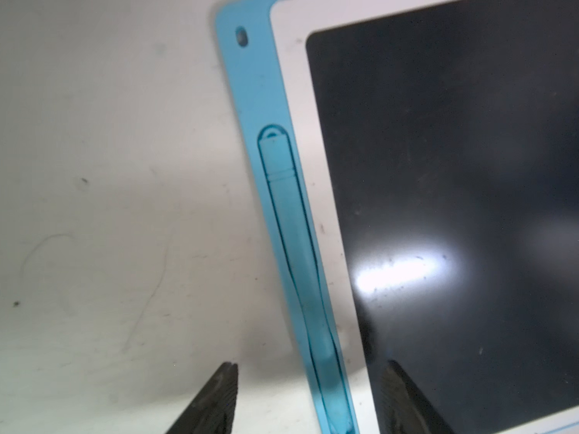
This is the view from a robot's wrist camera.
- which way should the tablet at pixel x=483, y=124 move sideways to be horizontally centered in the image? select one please.
[A] right
[B] left
- B
- Across the image, toward the blue stylus at pixel x=275, y=149, which way does the tablet at pixel x=483, y=124 need to go? Left or right?
[A] left
[B] right
- A
- Assess: does a 2.3 cm forward motion of the gripper leave the fingertips short of the tablet at pixel x=483, y=124?
[A] No
[B] Yes
- B
